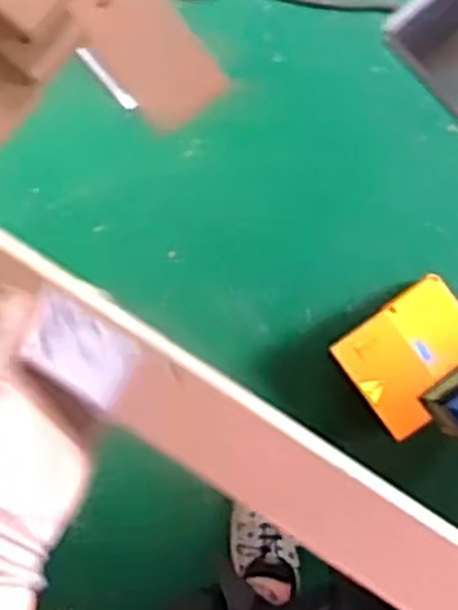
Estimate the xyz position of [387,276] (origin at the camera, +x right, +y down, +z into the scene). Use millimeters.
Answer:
(268, -49, 1476)

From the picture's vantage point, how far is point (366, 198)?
147.4 centimetres

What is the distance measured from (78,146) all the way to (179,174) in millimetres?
181

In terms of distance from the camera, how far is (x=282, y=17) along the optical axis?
148.0 centimetres

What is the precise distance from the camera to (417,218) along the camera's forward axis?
146.8cm

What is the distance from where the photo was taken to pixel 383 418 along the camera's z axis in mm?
1344

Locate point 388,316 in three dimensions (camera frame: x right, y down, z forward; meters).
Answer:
(0.252, 0.018, 1.379)

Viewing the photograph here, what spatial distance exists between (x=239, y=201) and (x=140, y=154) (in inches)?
7.46

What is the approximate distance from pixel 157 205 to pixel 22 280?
3.374 feet

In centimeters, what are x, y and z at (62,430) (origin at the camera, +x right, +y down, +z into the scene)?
(-9.2, 6.9, 46.9)

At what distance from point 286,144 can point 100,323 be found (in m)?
1.071

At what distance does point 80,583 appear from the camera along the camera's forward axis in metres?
1.410

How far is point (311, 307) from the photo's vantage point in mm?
1476

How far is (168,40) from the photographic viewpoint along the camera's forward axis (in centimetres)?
56.8

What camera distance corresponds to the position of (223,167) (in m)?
1.478

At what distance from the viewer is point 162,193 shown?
4.853ft
